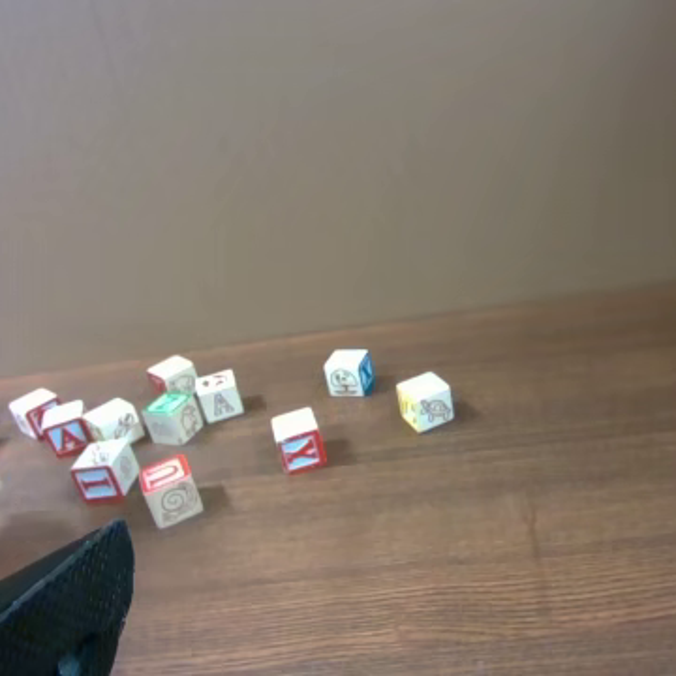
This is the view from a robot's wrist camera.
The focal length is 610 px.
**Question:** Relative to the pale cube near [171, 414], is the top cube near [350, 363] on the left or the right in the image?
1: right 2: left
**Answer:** 1

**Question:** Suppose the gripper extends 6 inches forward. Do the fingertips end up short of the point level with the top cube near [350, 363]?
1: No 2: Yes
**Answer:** 2

